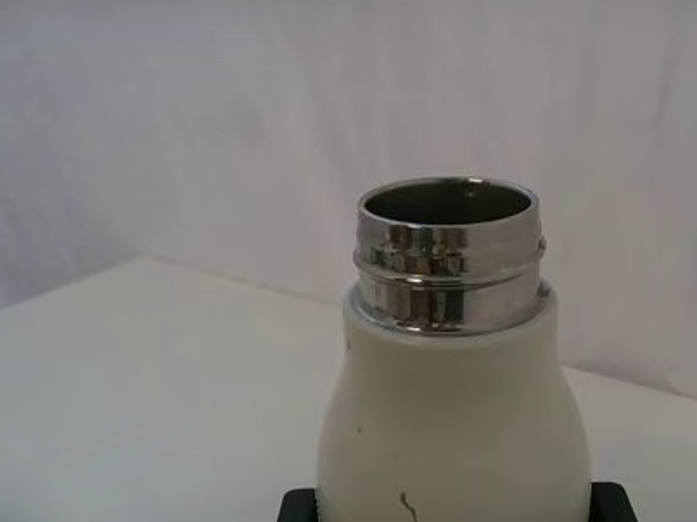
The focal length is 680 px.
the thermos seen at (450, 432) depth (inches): 5.2
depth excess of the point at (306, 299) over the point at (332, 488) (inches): 19.7
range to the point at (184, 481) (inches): 16.8
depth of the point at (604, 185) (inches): 17.0
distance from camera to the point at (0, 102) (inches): 33.2
